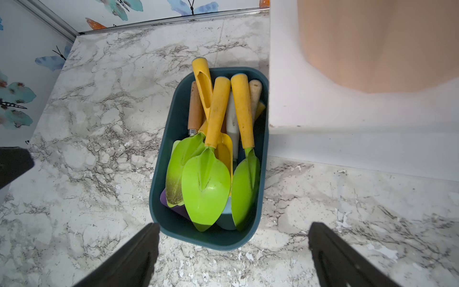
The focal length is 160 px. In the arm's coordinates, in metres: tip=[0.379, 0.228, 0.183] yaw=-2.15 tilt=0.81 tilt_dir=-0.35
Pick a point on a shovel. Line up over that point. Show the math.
Shovel: at (206, 183)
Spot straight below the gripper: (252, 216)
Gap right in the image ≈ -0.057 m
Gap up in the image ≈ 0.037 m
Image right, in the arm's axes = (cos(yaw), sin(yaw)) = (cos(-2.15), sin(-2.15)) = (-0.547, -0.837)
Image up, in the arm's axes = (-sin(yaw), cos(yaw)) = (0.837, -0.547)
Move = gap right × image right + gap up × image up = -0.057 × (-0.547, -0.837) + 0.037 × (0.837, -0.547) = (0.062, 0.027) m
New position = tip + move = (0.379, 0.228) + (0.062, 0.027) = (0.441, 0.255) m
Distance to move = √(0.062² + 0.027²) = 0.068 m
Already lined up (within 0.02 m)? 0.068 ≥ 0.02, so no
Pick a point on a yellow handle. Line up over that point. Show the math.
Yellow handle: at (219, 111)
Spot straight below the gripper: (252, 216)
Gap right in the image ≈ -0.041 m
Gap up in the image ≈ 0.131 m
Image right, in the arm's axes = (cos(yaw), sin(yaw)) = (cos(-2.15), sin(-2.15)) = (-0.547, -0.837)
Image up, in the arm's axes = (-sin(yaw), cos(yaw)) = (0.837, -0.547)
Move = gap right × image right + gap up × image up = -0.041 × (-0.547, -0.837) + 0.131 × (0.837, -0.547) = (0.132, -0.037) m
New position = tip + move = (0.379, 0.228) + (0.132, -0.037) = (0.511, 0.191) m
Distance to move = √(0.132² + (-0.037)²) = 0.137 m
Already lined up (within 0.02 m)? 0.137 ≥ 0.02, so no
